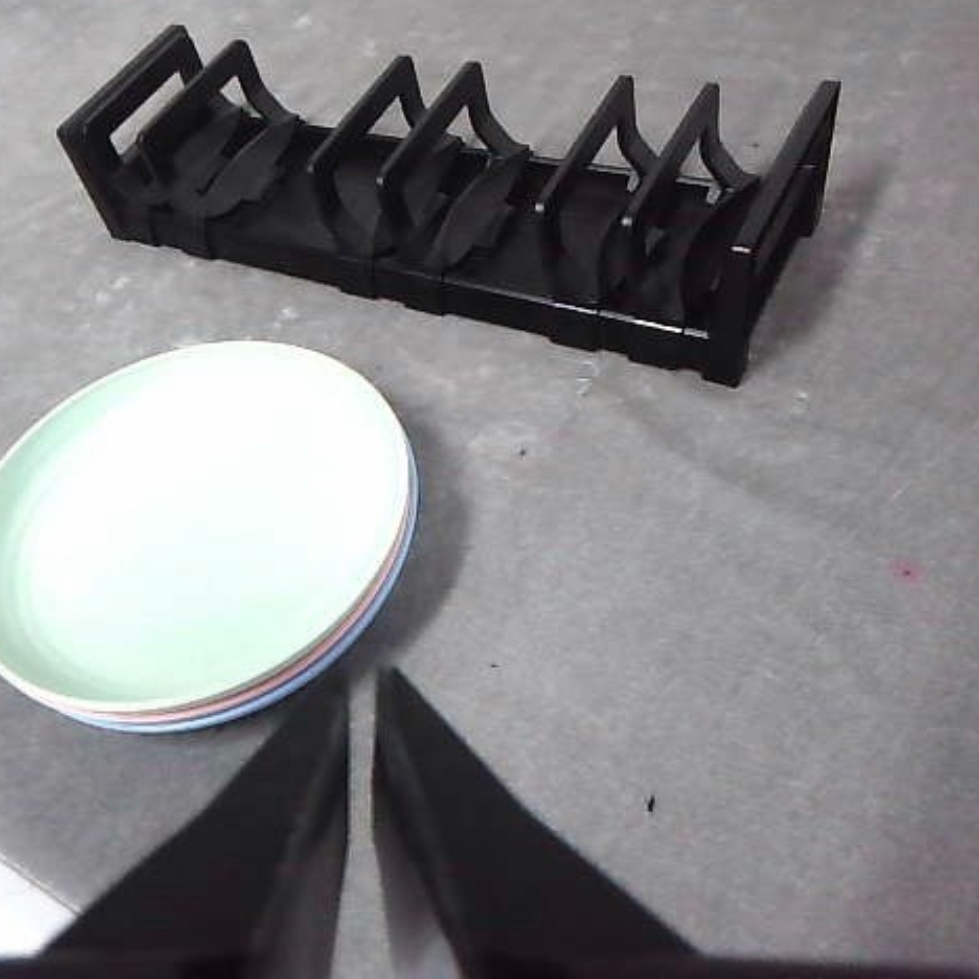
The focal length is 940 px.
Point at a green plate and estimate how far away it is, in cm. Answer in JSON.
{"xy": [185, 515], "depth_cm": 44.8}
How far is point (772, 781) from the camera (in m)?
0.323
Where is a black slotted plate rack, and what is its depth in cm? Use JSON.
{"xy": [446, 195], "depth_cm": 51.9}
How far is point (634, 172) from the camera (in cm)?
48.5
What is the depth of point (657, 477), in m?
0.407
